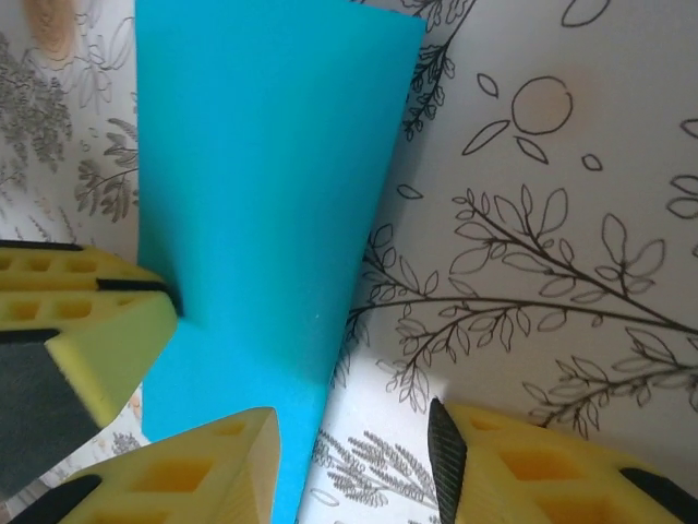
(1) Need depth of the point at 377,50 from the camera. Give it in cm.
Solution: 7.7 cm
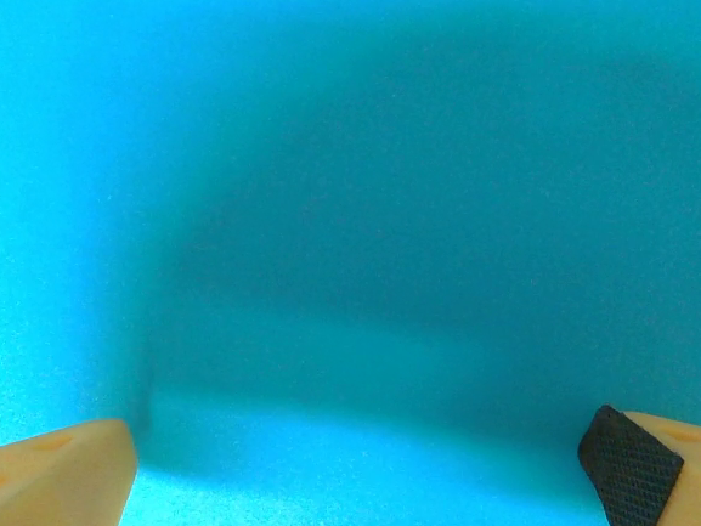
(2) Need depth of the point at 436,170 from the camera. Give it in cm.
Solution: 9.6 cm
